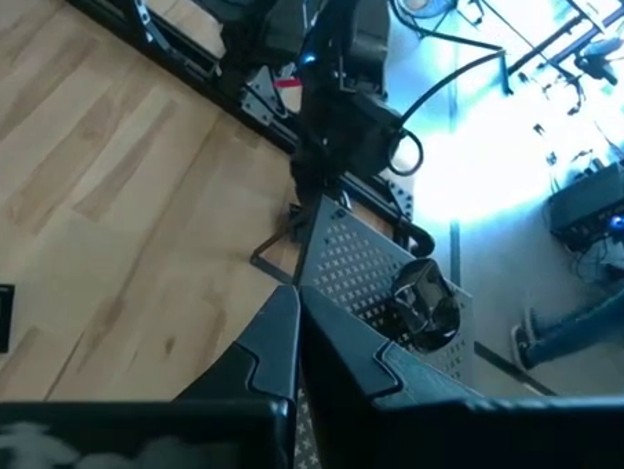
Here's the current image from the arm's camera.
* **relative depth the spot at [0, 21] wrt the spot at [77, 316]:** 94 mm
* **farther item, the spot at [423, 224] vs the spot at [247, 86]:** The spot at [423, 224]
* **the spot at [196, 93] range from camera:** 655 mm
* **closest between the spot at [486, 221] and the spot at [575, 109]:** The spot at [486, 221]
